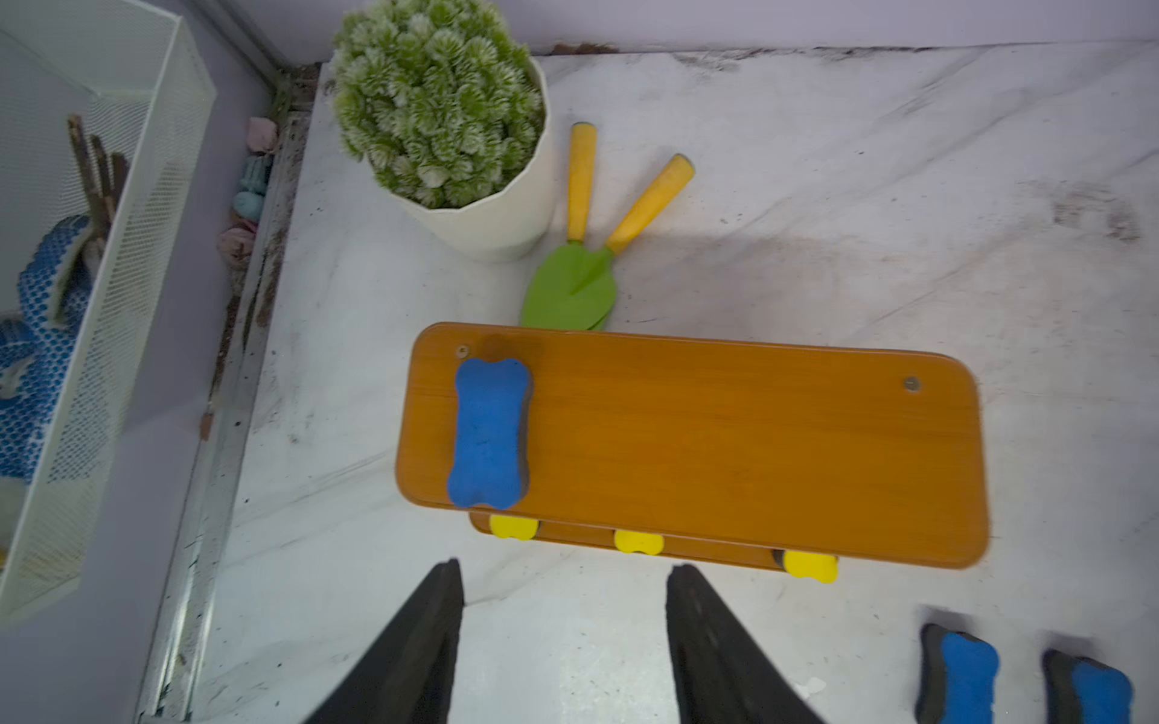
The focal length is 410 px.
Input: Not the length, the width: how wide is the blue eraser located at x=489, y=473? Give it in cm. Roughly is fine.
Output: 4 centimeters
Input: Which one's nearer, the yellow eraser located at x=525, y=531 or the blue eraser located at x=489, y=473?
Output: the blue eraser
